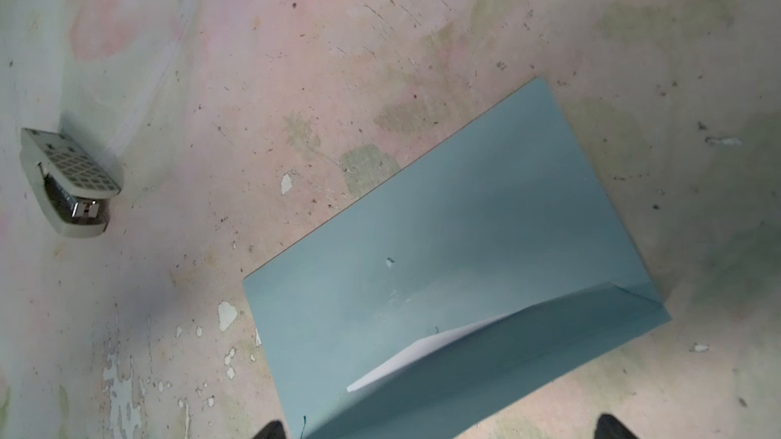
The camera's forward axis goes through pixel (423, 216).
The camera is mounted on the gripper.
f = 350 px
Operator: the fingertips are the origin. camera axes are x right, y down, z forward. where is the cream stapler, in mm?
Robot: (-281, -91, 174)
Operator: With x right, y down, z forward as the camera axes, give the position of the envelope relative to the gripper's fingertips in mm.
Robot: (7, -46, 89)
